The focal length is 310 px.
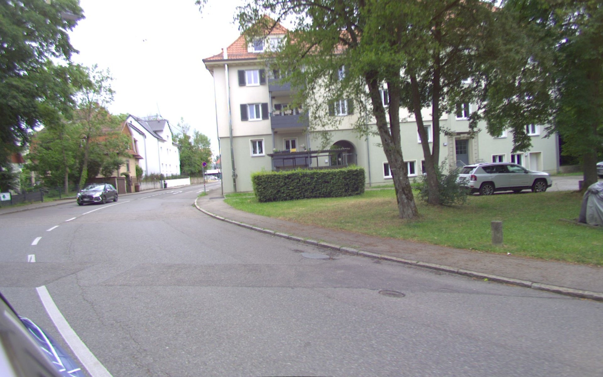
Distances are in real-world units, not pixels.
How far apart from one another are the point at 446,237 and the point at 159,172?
55.5 m

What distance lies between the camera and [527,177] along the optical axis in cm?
1527

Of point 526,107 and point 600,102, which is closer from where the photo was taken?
point 600,102

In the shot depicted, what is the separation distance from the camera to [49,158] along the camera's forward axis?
1284 inches

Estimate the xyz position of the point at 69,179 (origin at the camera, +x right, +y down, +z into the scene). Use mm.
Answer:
(-24295, -782, 33459)

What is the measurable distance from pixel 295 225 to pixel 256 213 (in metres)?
4.21

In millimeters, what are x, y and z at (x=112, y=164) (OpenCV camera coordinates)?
(-22251, -2679, 37929)

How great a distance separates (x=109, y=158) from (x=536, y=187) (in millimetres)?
39818

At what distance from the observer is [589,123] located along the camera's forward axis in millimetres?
10357

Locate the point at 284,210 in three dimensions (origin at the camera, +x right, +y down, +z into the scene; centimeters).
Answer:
(-61, 107, 1484)

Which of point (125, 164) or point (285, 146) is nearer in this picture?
point (285, 146)

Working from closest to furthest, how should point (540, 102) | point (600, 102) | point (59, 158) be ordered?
point (600, 102)
point (540, 102)
point (59, 158)

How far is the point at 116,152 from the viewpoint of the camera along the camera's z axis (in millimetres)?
35409

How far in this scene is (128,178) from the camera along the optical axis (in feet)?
139

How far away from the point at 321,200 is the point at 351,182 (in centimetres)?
215

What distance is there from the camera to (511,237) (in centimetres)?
687

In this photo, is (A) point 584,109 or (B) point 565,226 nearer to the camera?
(B) point 565,226

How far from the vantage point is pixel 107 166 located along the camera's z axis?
3730cm

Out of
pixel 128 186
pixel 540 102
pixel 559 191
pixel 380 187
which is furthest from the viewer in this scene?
pixel 128 186

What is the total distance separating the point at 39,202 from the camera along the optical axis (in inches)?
1014

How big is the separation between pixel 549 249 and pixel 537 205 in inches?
270

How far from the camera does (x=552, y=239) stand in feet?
22.2

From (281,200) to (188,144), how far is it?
6269 cm
